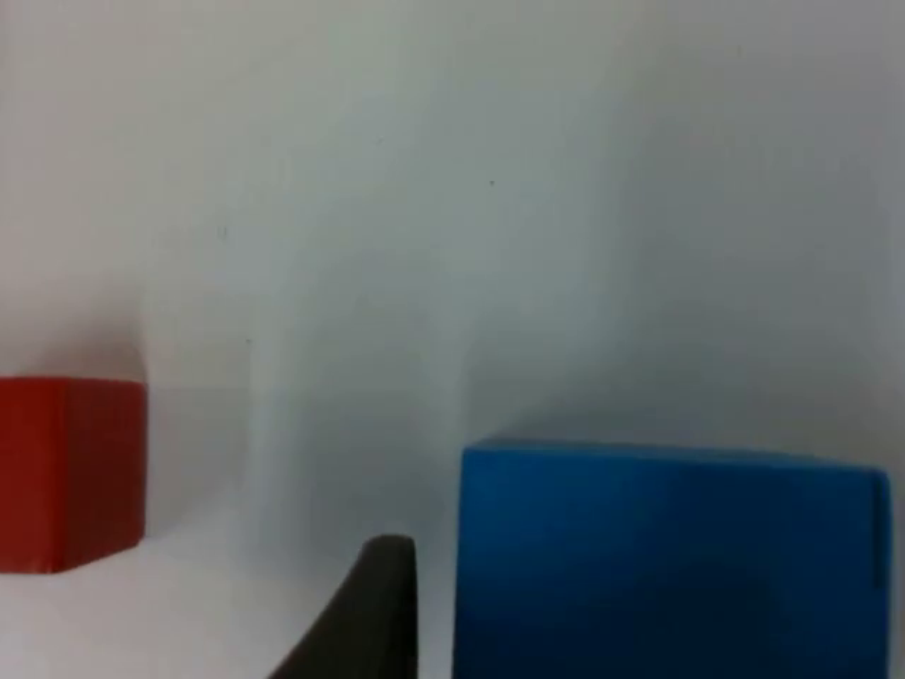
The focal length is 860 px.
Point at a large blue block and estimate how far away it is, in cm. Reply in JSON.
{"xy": [617, 562], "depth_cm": 10.3}
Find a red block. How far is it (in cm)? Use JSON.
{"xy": [74, 434], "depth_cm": 13.7}
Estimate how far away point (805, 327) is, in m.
0.153
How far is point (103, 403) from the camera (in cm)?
14.7
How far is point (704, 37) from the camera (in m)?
0.159
